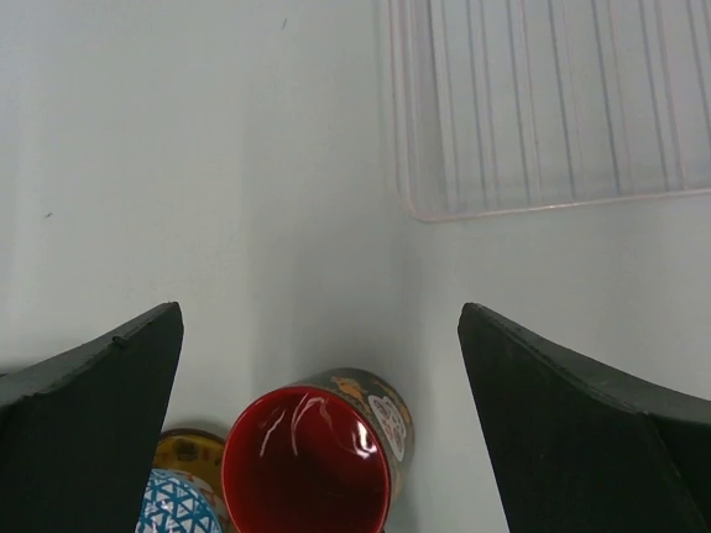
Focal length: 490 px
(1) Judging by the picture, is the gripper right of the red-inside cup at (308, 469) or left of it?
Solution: right
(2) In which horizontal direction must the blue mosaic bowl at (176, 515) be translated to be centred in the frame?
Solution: right
